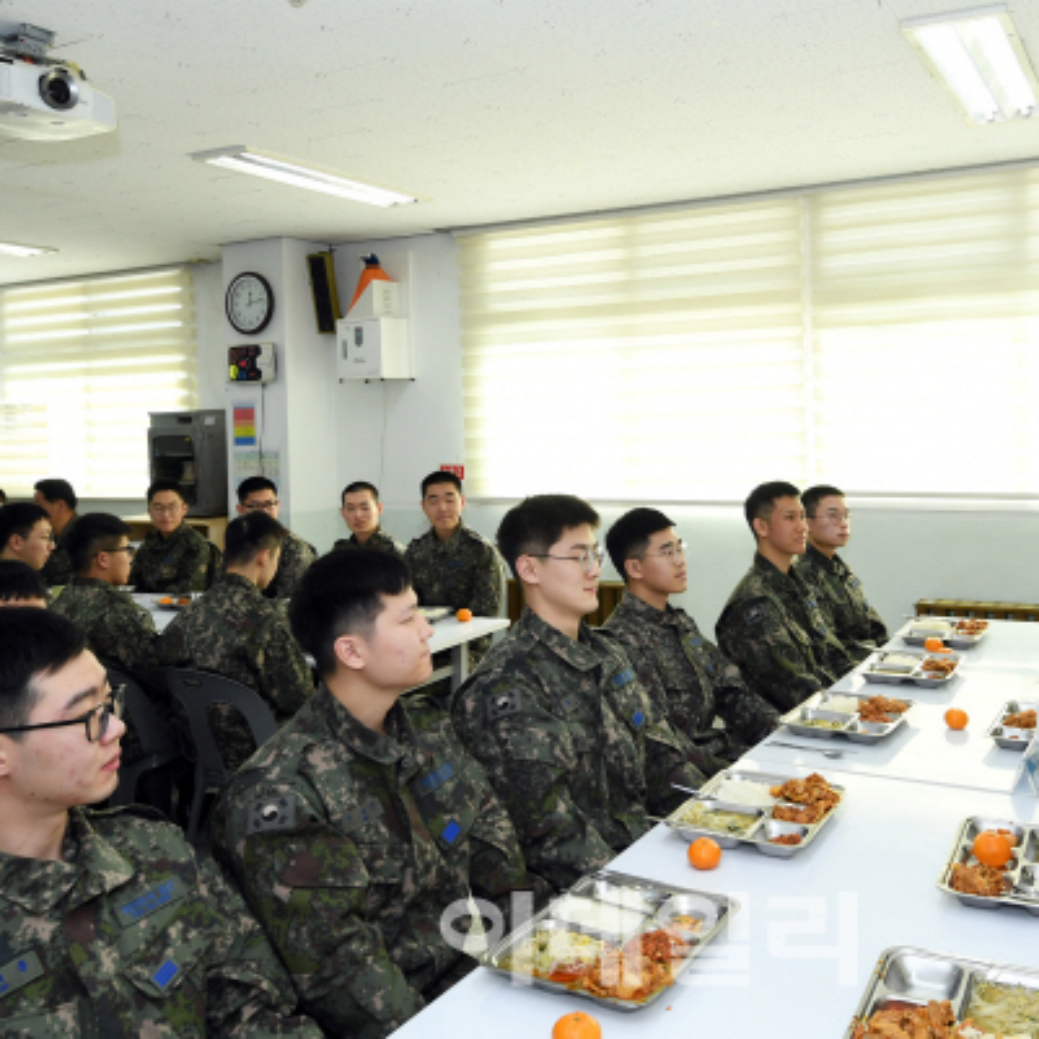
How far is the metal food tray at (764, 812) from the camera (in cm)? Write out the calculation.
Opposite edges: (677, 808), (831, 817)
Real size ~ 31.2 cm
Size in pixels = sqrt((831 - 677)**2 + (817 - 808)**2) = 154 px
Focal length ~ 1010 px
Depth = focal length * real size / size in pixels = 1010 * 31.2 / 154 = 204.6 cm
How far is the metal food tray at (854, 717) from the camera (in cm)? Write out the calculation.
Opposite edges: (787, 714), (901, 722)
Real size ~ 31.7 cm
Size in pixels = sqrt((901 - 787)**2 + (722 - 714)**2) = 114 px
Depth = focal length * real size / size in pixels = 1010 * 31.7 / 114 = 280.9 cm
